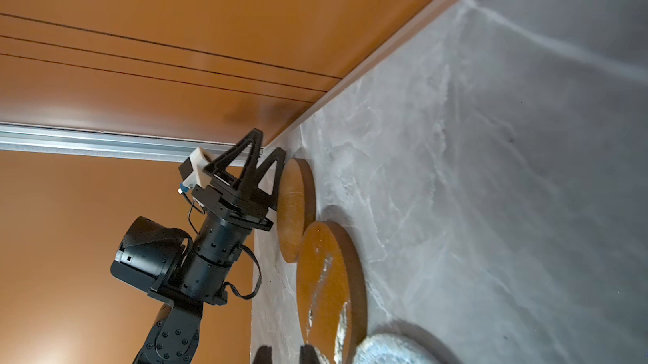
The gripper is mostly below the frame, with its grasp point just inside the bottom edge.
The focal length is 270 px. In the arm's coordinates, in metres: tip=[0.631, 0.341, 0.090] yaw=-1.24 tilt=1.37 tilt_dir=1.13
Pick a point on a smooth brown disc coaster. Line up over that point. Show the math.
Smooth brown disc coaster: at (329, 270)
Spot straight below the gripper: (440, 347)
Error right in the picture ≈ -0.083 m
Error up in the picture ≈ 0.035 m
Picture right, in the arm's axes = (cos(yaw), sin(yaw)) = (cos(-1.24), sin(-1.24)) = (0.325, -0.946)
Picture up, in the arm's axes = (-sin(yaw), cos(yaw)) = (0.946, 0.325)
Move = error right × picture right + error up × picture up = -0.083 × (0.325, -0.946) + 0.035 × (0.946, 0.325) = (0.006, 0.090) m
Goal = tip + move = (0.631, 0.341) + (0.006, 0.090) = (0.637, 0.431) m
Distance to move = √(0.006² + 0.090²) = 0.090 m
Lined up already (within 0.02 m)? 0.090 ≥ 0.02, so no
